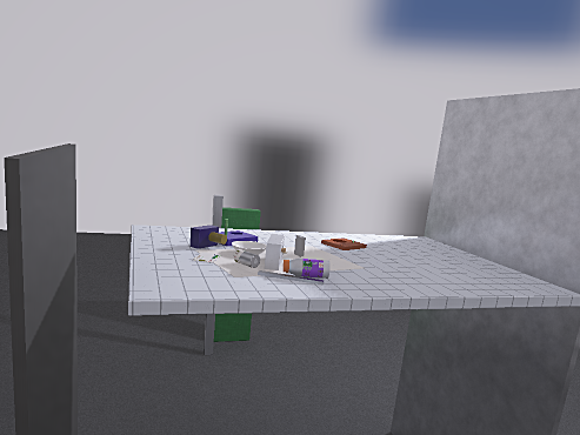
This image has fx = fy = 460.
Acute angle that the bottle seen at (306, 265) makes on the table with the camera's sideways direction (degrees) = 4
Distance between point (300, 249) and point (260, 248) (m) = 0.122
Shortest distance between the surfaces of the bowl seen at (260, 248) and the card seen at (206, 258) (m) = 0.040
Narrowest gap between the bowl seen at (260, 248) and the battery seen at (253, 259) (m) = 0.041
